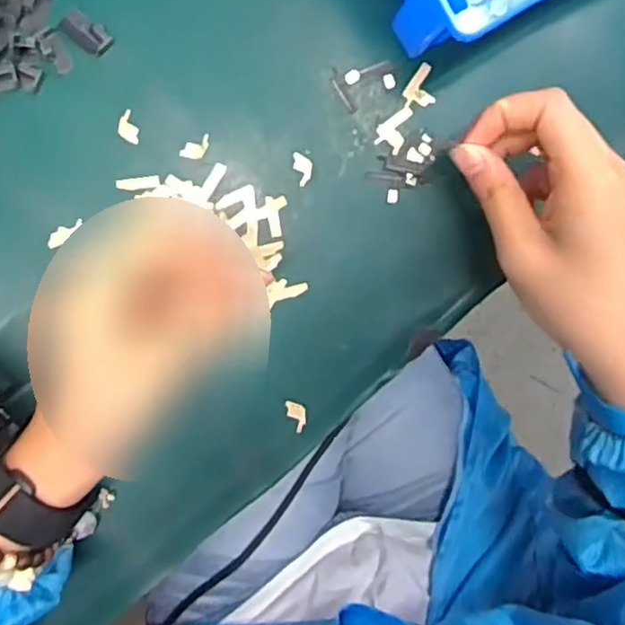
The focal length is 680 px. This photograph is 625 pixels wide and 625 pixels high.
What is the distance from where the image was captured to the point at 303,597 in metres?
0.47

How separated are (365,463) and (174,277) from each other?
0.834ft

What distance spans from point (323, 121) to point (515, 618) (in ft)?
0.99

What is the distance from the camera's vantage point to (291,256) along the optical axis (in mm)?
370

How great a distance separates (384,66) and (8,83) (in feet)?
0.64

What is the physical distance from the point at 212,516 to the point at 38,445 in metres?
0.11

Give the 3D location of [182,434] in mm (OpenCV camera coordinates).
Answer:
(-70, 65, 367)

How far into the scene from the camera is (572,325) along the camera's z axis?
319mm

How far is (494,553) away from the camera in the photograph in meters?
0.51

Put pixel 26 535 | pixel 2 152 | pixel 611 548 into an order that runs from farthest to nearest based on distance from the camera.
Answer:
pixel 611 548
pixel 2 152
pixel 26 535

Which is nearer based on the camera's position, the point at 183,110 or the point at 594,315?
the point at 594,315

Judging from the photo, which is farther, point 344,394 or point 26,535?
point 344,394

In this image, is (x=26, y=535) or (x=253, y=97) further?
(x=253, y=97)

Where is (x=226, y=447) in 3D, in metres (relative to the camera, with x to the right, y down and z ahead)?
(-0.047, 0.073, 0.373)

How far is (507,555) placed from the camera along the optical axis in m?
0.51

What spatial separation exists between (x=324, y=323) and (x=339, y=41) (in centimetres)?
15.2

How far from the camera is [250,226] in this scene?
14.30 inches

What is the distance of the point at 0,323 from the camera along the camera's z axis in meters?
0.35

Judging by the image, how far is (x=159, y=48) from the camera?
0.34 m

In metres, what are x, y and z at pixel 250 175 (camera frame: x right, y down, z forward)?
(-0.033, -0.073, 0.360)

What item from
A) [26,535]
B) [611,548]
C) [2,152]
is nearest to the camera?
[26,535]

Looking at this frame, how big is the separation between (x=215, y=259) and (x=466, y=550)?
0.961 feet

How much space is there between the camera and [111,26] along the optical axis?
13.30 inches
